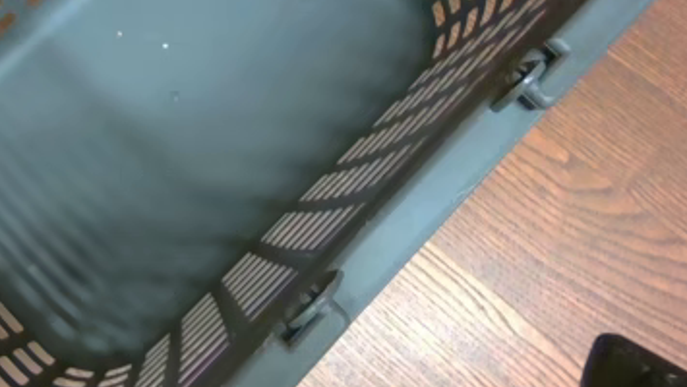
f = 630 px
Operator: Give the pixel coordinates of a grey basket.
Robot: (200, 109)
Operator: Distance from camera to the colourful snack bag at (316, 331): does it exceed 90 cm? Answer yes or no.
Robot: This image doesn't seem to have a colourful snack bag in it.
